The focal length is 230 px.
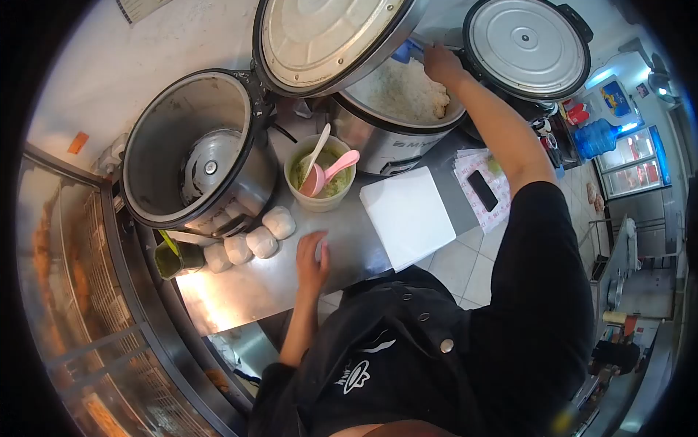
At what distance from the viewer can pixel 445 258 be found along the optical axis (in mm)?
1546

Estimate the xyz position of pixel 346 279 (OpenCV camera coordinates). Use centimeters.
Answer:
(-1.0, 18.2, 66.2)

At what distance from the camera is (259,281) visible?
0.632 m

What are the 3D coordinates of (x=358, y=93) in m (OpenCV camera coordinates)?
(0.018, -0.281, 0.451)

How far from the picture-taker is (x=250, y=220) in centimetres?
57.0

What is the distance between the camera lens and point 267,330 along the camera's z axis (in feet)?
3.995

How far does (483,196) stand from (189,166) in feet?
3.382

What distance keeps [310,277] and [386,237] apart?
309 millimetres

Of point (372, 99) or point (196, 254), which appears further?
point (196, 254)

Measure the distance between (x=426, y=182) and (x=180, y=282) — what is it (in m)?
0.922

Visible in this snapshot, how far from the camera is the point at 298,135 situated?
0.721 meters

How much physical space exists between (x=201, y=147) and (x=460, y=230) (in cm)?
89.7

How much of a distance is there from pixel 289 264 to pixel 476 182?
74.4cm

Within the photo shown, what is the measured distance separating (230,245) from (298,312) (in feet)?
0.972

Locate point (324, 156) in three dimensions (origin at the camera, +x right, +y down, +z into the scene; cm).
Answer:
(-7.0, -17.3, 61.0)

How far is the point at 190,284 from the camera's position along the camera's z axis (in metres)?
0.590

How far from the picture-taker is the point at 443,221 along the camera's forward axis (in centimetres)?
72.4

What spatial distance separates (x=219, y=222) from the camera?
1.895ft

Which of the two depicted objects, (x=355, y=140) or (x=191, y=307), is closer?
(x=355, y=140)

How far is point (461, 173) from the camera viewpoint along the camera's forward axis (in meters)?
0.767
